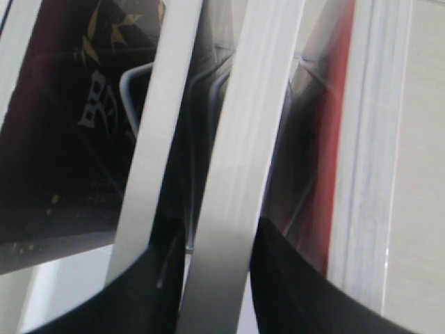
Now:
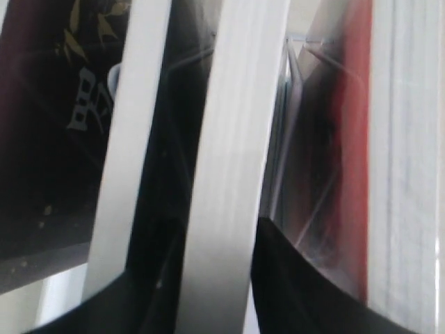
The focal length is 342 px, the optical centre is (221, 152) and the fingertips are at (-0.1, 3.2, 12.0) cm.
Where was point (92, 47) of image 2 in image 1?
[105, 53]
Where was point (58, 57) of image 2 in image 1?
[75, 60]
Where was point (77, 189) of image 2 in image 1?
[81, 182]
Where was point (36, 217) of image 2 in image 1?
[44, 205]
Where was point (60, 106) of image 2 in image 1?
[74, 104]
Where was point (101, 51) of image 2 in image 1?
[112, 56]
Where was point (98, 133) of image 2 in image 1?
[104, 131]
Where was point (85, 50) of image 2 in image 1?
[98, 55]
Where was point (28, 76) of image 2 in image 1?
[49, 76]
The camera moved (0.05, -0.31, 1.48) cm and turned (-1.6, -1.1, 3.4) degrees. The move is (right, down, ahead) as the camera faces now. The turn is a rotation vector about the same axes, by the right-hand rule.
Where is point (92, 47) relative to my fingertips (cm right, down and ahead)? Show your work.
Match in image 1: (105, 53)
Lens distortion: small
Without the rotation = (105, 53) rotated by (1.6, 1.1, -3.4) degrees = (105, 50)
Disparity in x = 105 − 92 = 13 px
Pixels from centre = 105 − 221 = -116 px
Depth = (focal length × move right − pixels from centre × move ahead) ÷ disparity = (342 × 0.05 − (-116) × 1.48) ÷ 13 = (17.1 − (-171.68)) ÷ 13 = 188.78 ÷ 13 = 14.5 cm
Right of the camera = (x − centre x) × depth ÷ focal length = (92 − 221) × 14.5 ÷ 342 = -5.5 cm
Down from the camera = (y − centre y) × depth ÷ focal length = (47 − 152) × 14.5 ÷ 342 = -4.5 cm
Offset = (right, down, depth) − fingertips = (-5.5, -4.5, 14.5) − (-0.1, 3.2, 12.0) = (-5.4, -7.7, 2.5) cm
Would closing now pinch that exact spot? no
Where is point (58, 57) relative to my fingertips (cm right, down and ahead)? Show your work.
Match in image 1: (75, 60)
Lens distortion: small
Without the rotation = (75, 60) rotated by (1.6, 1.1, -3.4) degrees = (76, 59)
Disparity in x = 76 − 58 = 18 px
Pixels from centre = 76 − 221 = -145 px
Depth = (focal length × move right − pixels from centre × move ahead) ÷ disparity = (342 × 0.05 − (-145) × 1.48) ÷ 18 = (17.1 − (-214.6)) ÷ 18 = 231.7 ÷ 18 = 12.9 cm
Right of the camera = (x − centre x) × depth ÷ focal length = (58 − 221) × 12.9 ÷ 342 = -6.1 cm
Down from the camera = (y − centre y) × depth ÷ focal length = (57 − 152) × 12.9 ÷ 342 = -3.6 cm
Offset = (right, down, depth) − fingertips = (-6.1, -3.6, 12.9) − (-0.1, 3.2, 12.0) = (-6.0, -6.8, 0.9) cm
Would closing now pinch that exact spot? no
